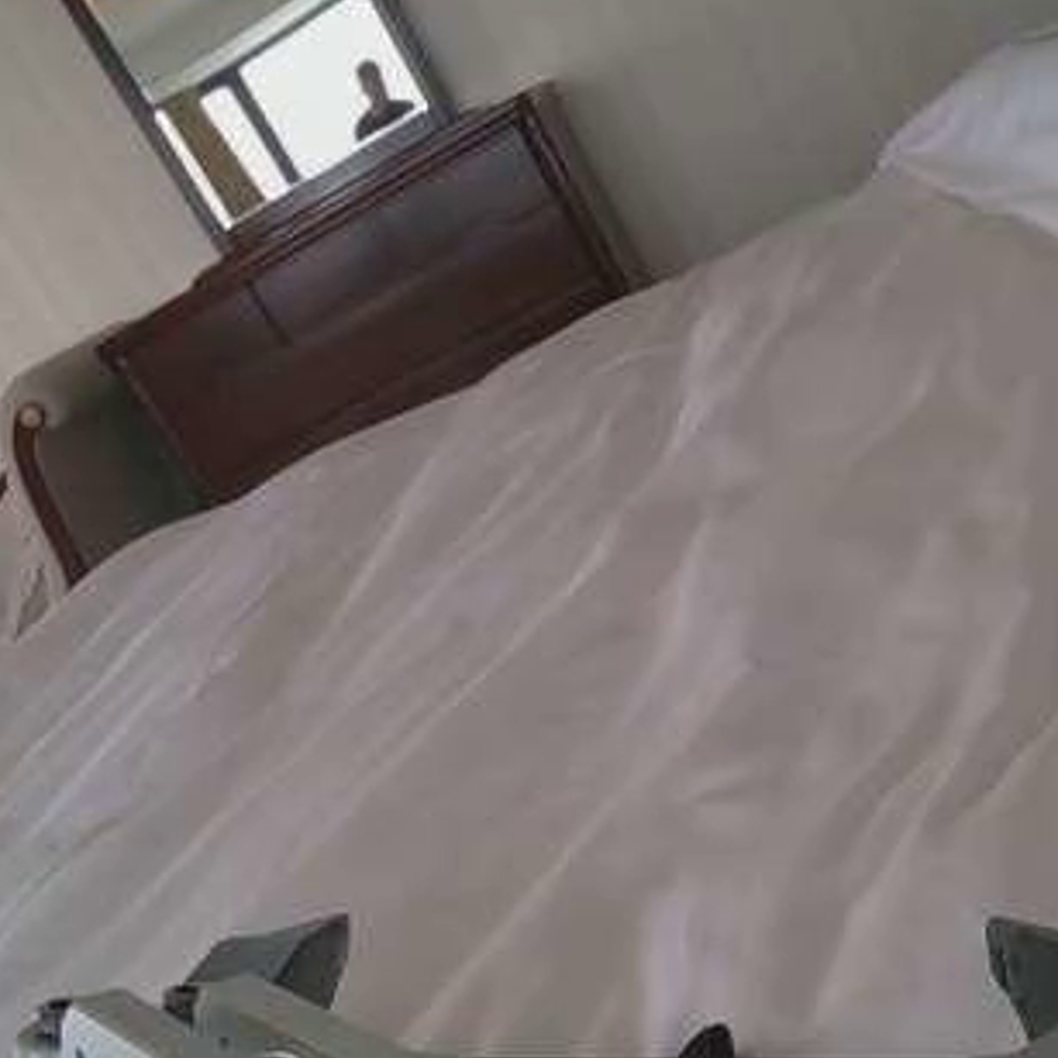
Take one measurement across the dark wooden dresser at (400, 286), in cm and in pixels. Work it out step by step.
Actual size ≈ 115.1 cm
Edges: (160, 426), (586, 179)
Size in the image = sqrt((586 - 160)^2 + (426 - 179)^2) = 492 px
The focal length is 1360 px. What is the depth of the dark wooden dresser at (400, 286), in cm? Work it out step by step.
Depth = focal length * actual size / size in the image = 1360 * 115.1 / 492 = 318.2 cm
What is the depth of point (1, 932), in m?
0.719
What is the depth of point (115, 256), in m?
3.483
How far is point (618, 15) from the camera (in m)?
3.188
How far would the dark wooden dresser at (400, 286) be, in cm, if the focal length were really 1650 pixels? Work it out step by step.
Depth = focal length * actual size / size in the image = 1650 * 115.1 / 492 = 386.0 cm
